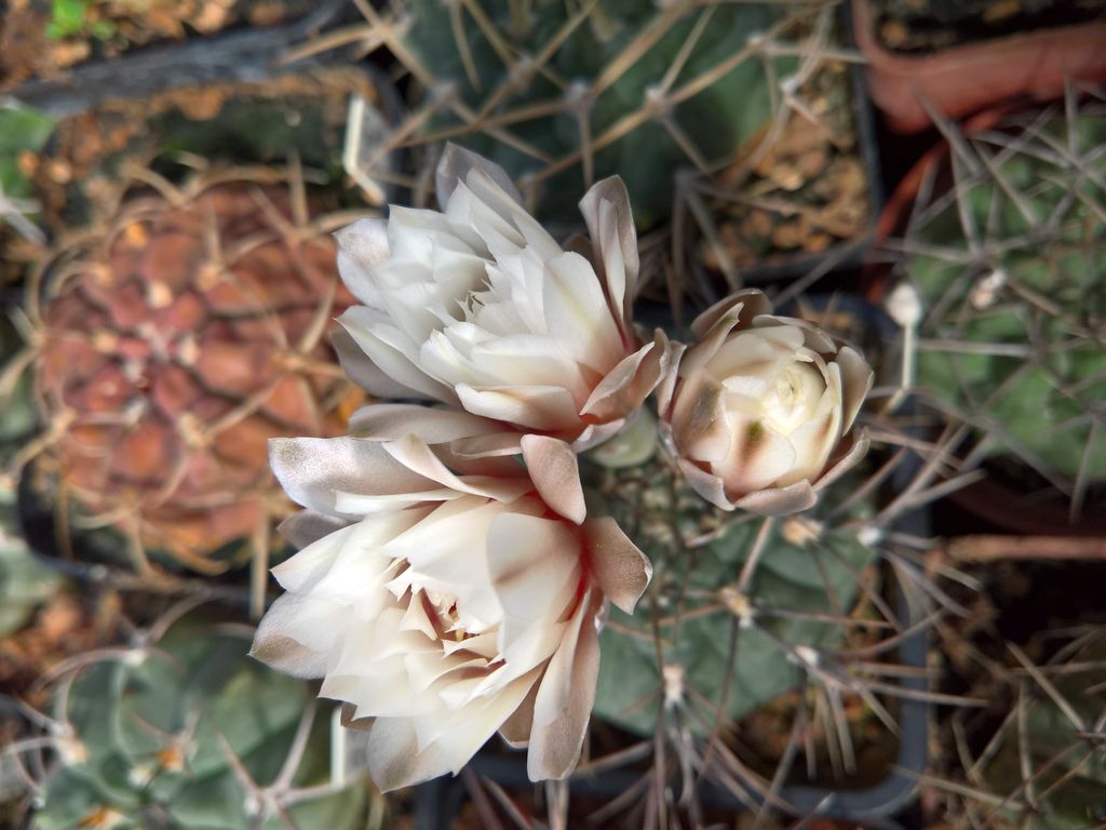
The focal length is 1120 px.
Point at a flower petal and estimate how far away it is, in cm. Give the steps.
Position in the image: (564, 700)
Opposite edges: (544, 778), (591, 601)
Size in pixels = sqrt((591 - 544)^2 + (778 - 601)^2) = 183 px
Real size ≈ 2.2 cm
Distance from the camera = focal length * real size / size in pixels = 1120 * 2.2 / 183 = 13.5 cm
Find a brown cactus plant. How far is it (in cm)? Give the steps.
Position in the image: (187, 360)
Opposite edges: (137, 562), (240, 171)
Size in pixels = sqrt((240 - 137)^2 + (562 - 171)^2) = 404 px
Real size ≈ 8.1 cm
Distance from the camera = focal length * real size / size in pixels = 1120 * 8.1 / 404 = 22.5 cm
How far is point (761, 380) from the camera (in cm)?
14.0
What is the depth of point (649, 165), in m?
0.209
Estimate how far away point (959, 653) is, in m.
0.265
